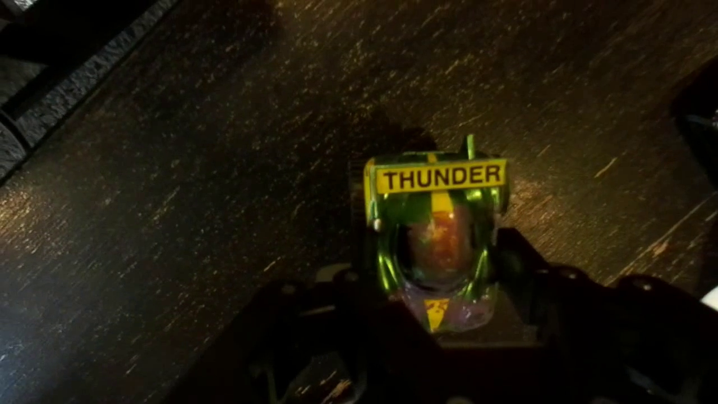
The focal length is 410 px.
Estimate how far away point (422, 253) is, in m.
0.156
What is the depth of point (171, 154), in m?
0.206
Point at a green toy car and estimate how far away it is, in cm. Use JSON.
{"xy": [432, 194], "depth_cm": 15.3}
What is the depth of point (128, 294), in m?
0.220
